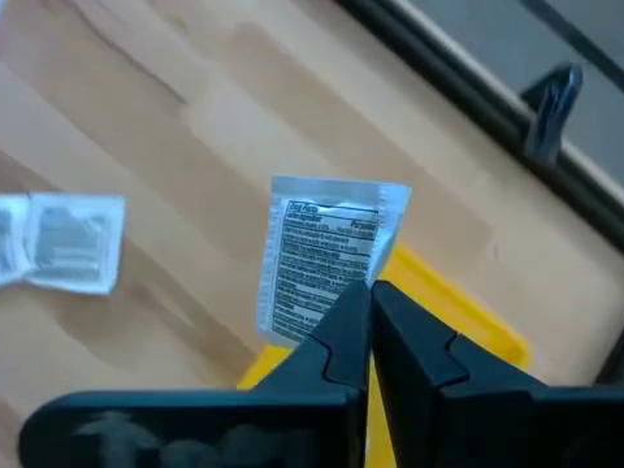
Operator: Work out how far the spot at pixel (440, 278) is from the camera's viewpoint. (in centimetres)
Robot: 21.5 cm
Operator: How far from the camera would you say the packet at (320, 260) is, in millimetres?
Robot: 124 mm
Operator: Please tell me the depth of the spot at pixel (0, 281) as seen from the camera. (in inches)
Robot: 9.4 in
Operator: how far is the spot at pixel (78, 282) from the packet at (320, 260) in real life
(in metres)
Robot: 0.181 m
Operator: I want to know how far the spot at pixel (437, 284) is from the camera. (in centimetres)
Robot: 21.6 cm
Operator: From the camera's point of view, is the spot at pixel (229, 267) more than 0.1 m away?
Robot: yes
